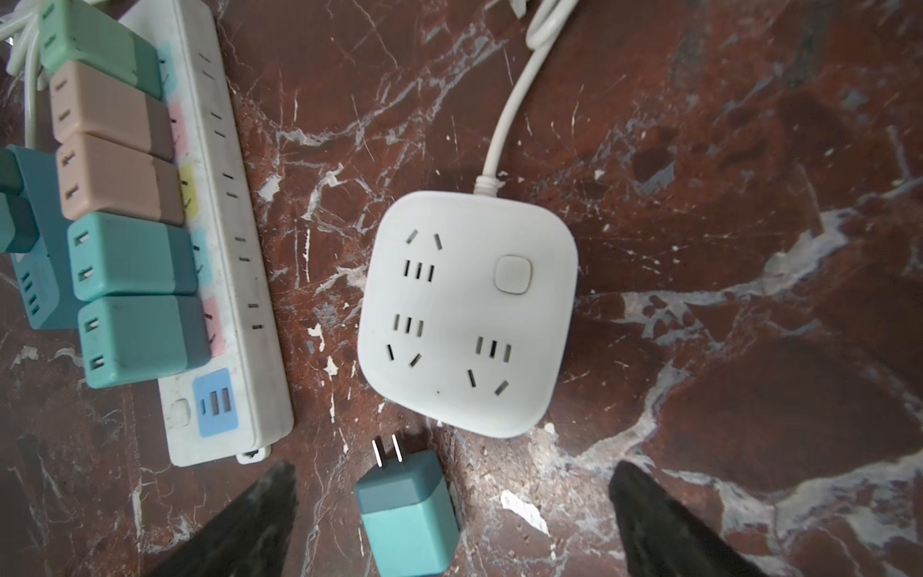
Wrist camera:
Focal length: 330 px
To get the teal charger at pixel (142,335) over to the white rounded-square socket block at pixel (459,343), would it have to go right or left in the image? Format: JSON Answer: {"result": "right"}
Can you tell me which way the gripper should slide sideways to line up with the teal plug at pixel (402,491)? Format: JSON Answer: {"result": "left"}
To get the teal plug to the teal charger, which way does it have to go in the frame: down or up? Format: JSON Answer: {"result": "up"}
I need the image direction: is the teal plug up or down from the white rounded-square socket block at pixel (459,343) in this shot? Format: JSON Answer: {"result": "down"}
